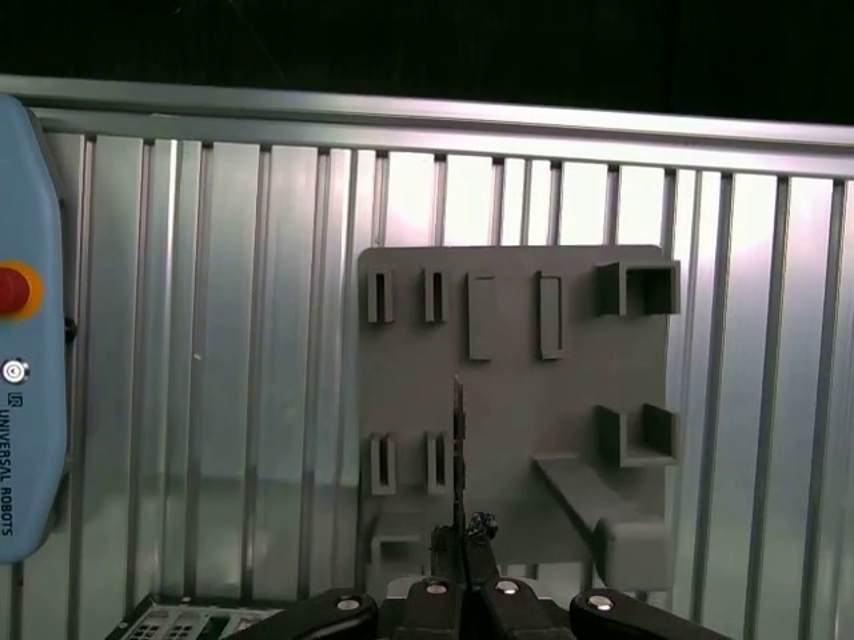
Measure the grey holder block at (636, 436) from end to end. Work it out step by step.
Actual size ≈ 4.9 cm
Edge pixels: (599, 438), (679, 434)
Size in pixels = √((679 − 599)² + (438 − 434)²) = 80 px
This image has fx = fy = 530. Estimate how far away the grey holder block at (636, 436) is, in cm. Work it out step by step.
Depth = focal length × actual size / size in pixels = 530 × 4.9 / 80 = 32.5 cm
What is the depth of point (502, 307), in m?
0.35
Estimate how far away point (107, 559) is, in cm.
36.1
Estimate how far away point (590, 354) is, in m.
0.36
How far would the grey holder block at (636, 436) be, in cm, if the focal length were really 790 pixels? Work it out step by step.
Depth = focal length × actual size / size in pixels = 790 × 4.9 / 80 = 48.4 cm
